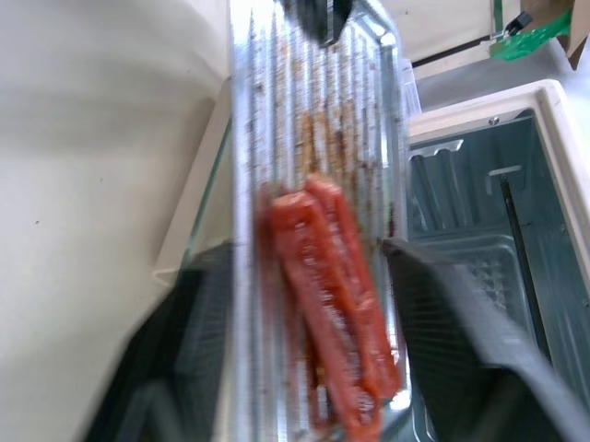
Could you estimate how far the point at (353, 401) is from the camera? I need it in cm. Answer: The point at (353, 401) sits about 10.7 centimeters away.
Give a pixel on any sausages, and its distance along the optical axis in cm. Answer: (331, 304), 10.8 centimeters
